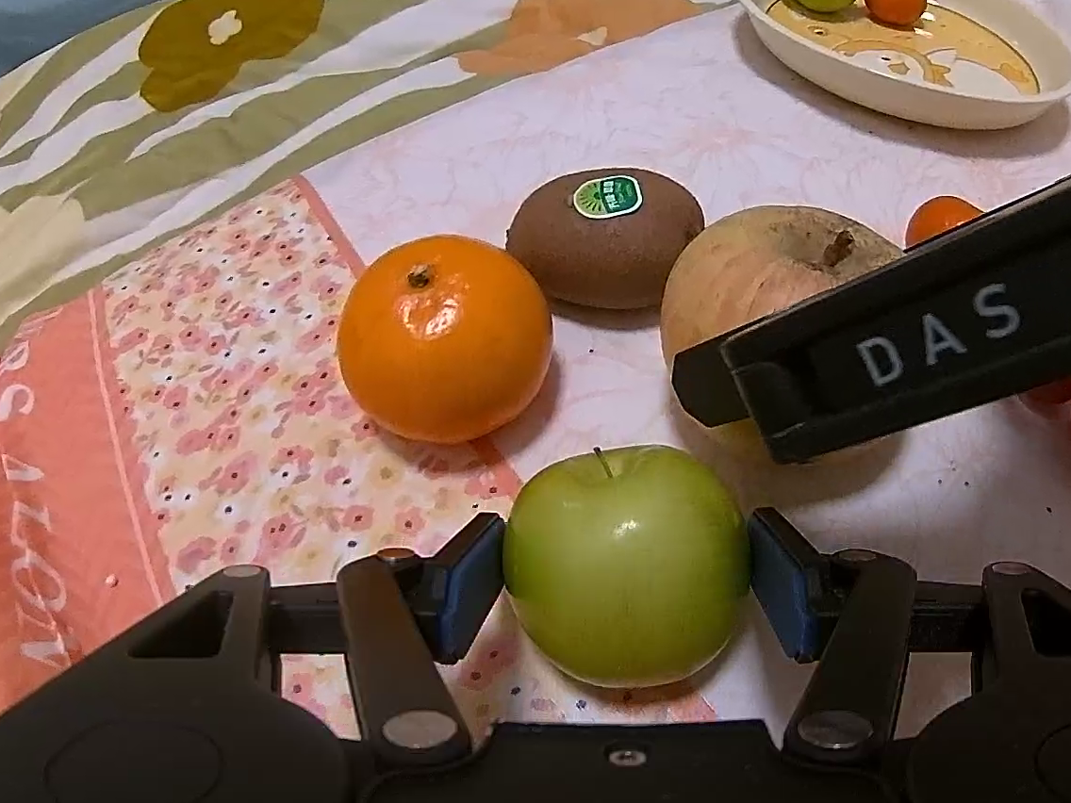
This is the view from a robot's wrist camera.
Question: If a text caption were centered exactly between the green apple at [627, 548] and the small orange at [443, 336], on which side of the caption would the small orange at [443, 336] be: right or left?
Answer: Left.

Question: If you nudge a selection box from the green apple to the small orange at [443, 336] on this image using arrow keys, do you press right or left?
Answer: Left.

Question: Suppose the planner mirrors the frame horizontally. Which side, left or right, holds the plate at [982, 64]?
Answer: Left.

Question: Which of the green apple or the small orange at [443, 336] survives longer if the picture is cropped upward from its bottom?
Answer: The small orange.

